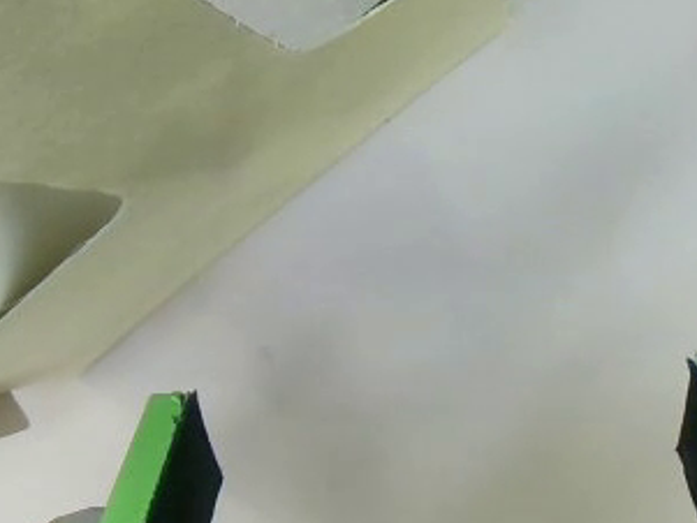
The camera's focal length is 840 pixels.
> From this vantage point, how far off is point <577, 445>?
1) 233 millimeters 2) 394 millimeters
1
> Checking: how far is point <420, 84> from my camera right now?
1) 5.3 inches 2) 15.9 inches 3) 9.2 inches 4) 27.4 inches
3
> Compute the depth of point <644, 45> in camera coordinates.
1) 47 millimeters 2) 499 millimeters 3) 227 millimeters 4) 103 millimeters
3
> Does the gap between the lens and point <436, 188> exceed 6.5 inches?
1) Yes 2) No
1
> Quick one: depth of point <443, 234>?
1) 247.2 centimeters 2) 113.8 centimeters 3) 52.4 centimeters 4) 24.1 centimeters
4
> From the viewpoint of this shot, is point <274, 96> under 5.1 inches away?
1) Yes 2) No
2
